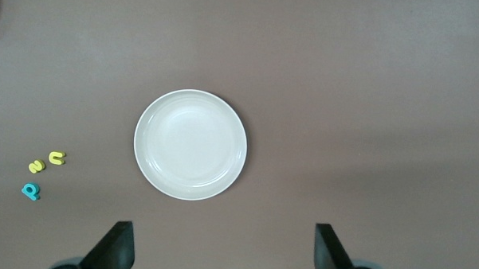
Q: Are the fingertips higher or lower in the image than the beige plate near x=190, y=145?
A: lower
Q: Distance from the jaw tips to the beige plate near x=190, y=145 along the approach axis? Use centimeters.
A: 39.5
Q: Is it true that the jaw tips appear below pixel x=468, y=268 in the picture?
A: no
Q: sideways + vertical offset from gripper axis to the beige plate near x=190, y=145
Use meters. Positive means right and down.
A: [-0.088, 0.035]
